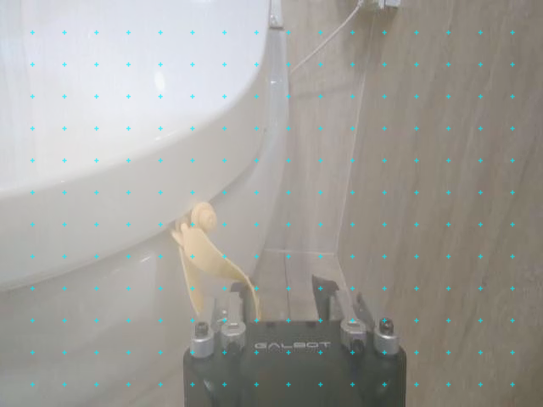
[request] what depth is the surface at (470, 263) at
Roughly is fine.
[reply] The distance between the lens and the surface at (470, 263) is 0.39 m.
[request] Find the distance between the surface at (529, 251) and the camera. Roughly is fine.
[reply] As far as I can tell, the surface at (529, 251) is 0.31 m from the camera.
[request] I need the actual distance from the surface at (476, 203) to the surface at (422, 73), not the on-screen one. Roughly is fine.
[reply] The actual distance between the surface at (476, 203) and the surface at (422, 73) is close to 0.25 m.
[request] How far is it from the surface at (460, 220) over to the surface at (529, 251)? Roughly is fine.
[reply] From the surface at (460, 220) to the surface at (529, 251) it is 0.11 m.
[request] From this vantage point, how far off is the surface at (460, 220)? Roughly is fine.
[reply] The distance between the lens and the surface at (460, 220) is 0.42 m.
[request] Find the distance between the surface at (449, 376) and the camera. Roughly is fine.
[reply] The surface at (449, 376) appears at a camera distance of 0.42 m.
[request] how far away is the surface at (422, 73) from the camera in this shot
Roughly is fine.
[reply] Measured from the camera, the surface at (422, 73) is 0.55 m away.
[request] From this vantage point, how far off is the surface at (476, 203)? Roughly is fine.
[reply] The range from the camera to the surface at (476, 203) is 0.39 m.
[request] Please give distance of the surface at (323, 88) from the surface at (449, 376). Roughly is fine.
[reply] Straight-line distance, the surface at (323, 88) to the surface at (449, 376): 0.57 m.
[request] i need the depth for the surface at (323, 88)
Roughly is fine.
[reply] The scene depth at the surface at (323, 88) is 0.76 m.
